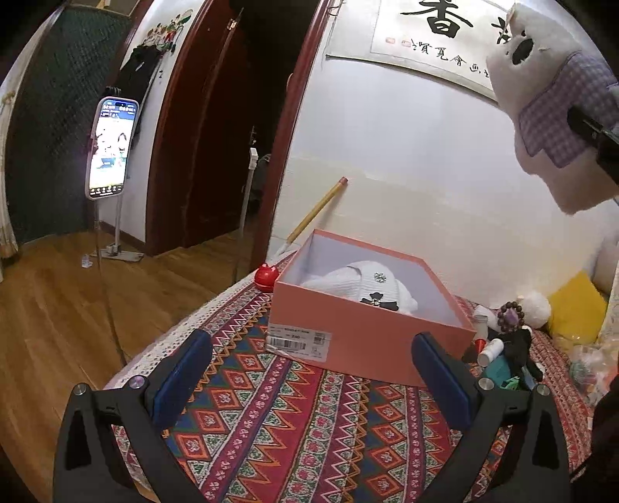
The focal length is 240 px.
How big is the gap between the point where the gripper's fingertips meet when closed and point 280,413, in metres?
0.206

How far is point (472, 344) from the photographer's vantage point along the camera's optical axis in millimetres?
445

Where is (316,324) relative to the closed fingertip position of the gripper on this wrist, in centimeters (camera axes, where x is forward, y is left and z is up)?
(18.8, -1.0, -5.1)

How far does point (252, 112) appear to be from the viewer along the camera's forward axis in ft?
5.862

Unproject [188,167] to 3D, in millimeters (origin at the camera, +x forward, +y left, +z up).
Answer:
(1556, 921, 714)

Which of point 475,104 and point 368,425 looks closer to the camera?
point 368,425

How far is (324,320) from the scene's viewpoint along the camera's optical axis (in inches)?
12.36

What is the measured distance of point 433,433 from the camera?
242mm

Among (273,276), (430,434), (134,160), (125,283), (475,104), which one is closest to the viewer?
(430,434)

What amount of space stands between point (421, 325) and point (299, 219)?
75.0 centimetres

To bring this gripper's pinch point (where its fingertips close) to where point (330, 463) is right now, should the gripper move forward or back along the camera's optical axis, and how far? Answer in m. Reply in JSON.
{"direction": "forward", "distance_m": 0.070}

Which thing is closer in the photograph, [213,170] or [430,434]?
[430,434]

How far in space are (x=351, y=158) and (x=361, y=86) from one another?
0.317 m

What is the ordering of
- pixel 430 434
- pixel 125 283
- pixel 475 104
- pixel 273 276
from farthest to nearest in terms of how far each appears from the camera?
pixel 125 283
pixel 475 104
pixel 273 276
pixel 430 434

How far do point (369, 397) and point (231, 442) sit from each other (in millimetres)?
206

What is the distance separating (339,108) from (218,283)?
1.218 metres

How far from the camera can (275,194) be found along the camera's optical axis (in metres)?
0.966

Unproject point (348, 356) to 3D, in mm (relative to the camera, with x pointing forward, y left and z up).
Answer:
(330, -58, -140)

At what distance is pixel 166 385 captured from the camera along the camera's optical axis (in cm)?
6.3

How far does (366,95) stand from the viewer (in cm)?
74.5

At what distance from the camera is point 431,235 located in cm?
82.6

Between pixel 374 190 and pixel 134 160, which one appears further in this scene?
pixel 134 160

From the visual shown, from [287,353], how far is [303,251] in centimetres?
22.4

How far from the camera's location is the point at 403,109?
0.723m

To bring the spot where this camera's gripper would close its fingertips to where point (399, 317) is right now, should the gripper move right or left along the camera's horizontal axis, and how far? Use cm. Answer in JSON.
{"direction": "right", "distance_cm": 11.9}

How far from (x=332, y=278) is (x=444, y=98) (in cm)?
84.1

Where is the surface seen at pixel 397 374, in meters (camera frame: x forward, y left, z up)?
(0.328, -0.138, -0.178)
